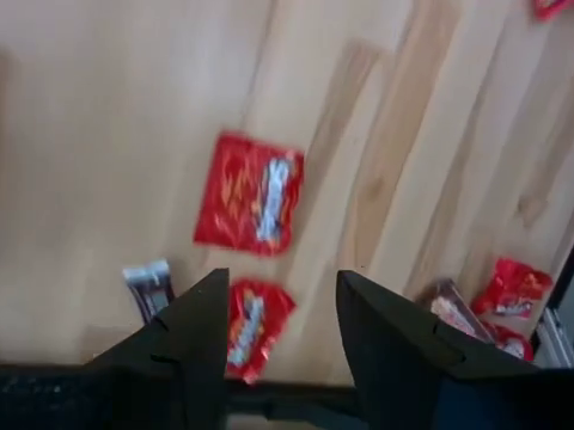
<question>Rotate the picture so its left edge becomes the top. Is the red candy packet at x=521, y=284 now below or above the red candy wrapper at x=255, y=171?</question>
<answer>Below</answer>
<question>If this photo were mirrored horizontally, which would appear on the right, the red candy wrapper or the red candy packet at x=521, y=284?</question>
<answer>The red candy wrapper</answer>
